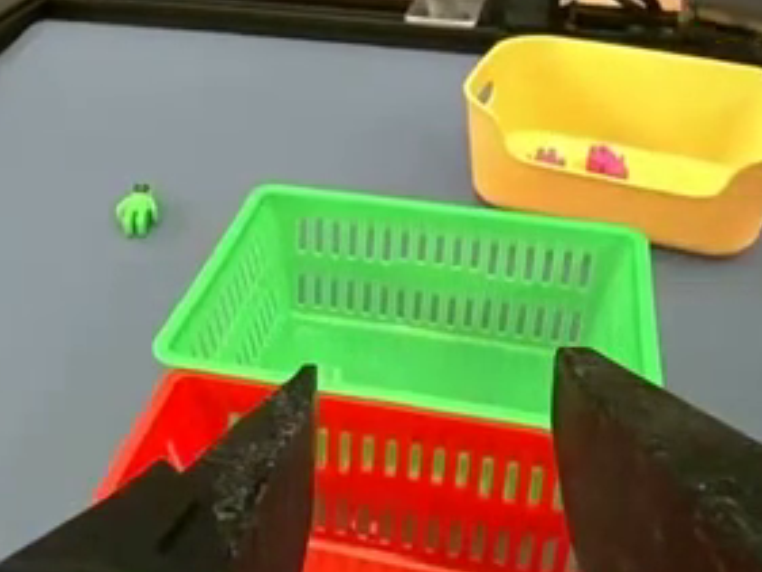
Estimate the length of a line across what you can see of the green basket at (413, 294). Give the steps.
Real size ≈ 15.3 cm
Edges: (196, 279), (656, 336)
Size in pixels = √((656 − 196)² + (336 − 279)²) = 464 px
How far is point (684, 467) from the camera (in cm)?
7.2
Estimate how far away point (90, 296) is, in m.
0.39
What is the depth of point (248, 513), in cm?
6.6
